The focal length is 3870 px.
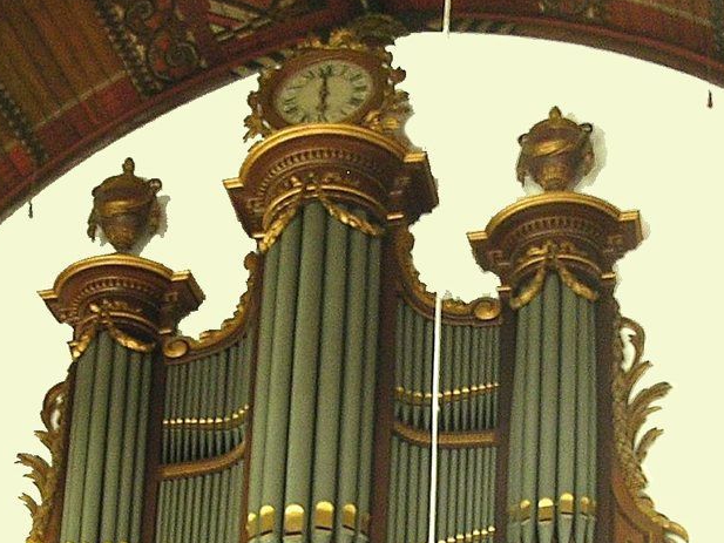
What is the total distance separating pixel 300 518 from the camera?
12.7 m

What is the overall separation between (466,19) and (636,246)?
184 centimetres

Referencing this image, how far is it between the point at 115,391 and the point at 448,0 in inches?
80.1

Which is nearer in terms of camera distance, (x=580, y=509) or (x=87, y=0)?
(x=580, y=509)

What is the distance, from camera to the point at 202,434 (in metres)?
13.7

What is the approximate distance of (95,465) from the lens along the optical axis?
44.3 feet

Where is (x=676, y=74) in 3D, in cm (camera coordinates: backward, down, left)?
(-1451, -74, -118)

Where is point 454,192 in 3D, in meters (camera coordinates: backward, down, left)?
(-14.31, -0.29, -0.34)

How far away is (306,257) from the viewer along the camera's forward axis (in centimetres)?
1354

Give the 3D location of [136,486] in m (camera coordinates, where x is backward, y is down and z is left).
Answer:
(-13.54, 0.75, 0.79)

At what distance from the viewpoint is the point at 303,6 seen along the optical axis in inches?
604

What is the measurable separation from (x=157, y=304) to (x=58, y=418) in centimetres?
56

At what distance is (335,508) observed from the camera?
1271 cm

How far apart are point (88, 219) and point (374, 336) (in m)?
2.12

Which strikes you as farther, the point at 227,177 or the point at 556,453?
the point at 227,177

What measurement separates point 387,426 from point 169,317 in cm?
143

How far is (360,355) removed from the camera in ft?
43.1

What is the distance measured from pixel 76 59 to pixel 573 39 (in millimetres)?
1957

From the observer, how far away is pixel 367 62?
1435cm

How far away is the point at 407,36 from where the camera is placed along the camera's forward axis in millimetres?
15159
